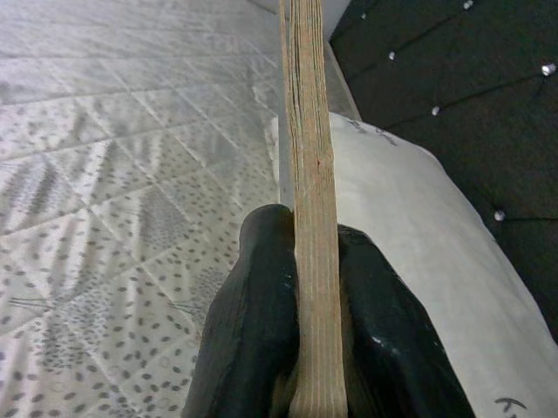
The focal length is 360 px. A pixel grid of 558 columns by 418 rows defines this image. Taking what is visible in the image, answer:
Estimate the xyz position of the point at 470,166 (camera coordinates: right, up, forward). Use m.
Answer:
(0.355, 0.078, 0.660)

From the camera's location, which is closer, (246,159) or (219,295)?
(219,295)

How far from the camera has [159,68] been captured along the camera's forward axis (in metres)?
0.70

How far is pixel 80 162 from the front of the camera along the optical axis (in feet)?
1.56

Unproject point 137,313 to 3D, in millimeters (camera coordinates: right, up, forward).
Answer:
(-156, -114, 387)

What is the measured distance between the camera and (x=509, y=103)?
0.62 metres

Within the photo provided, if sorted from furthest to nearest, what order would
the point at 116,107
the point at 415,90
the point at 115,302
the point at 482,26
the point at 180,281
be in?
the point at 415,90 → the point at 482,26 → the point at 116,107 → the point at 180,281 → the point at 115,302

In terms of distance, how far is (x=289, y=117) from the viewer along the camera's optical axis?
0.308 ft

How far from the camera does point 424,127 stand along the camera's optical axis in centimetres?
78.4

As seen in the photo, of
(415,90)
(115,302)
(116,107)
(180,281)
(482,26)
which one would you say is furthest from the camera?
(415,90)

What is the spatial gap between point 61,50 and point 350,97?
0.74m

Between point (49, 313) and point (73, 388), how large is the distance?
77 millimetres

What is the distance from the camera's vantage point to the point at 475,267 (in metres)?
0.44

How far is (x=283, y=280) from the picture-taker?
6.5 centimetres

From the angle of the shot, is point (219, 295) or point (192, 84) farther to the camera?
point (192, 84)

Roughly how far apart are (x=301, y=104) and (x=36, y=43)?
68.1cm

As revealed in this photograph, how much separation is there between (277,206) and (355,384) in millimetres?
45

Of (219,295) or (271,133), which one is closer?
(219,295)

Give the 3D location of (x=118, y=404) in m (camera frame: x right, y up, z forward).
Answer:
(-0.150, -0.181, 0.327)

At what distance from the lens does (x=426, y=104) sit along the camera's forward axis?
79.1cm

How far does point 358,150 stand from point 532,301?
32.1cm

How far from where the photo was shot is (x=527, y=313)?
42.8cm

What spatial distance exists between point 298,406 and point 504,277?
0.49 meters
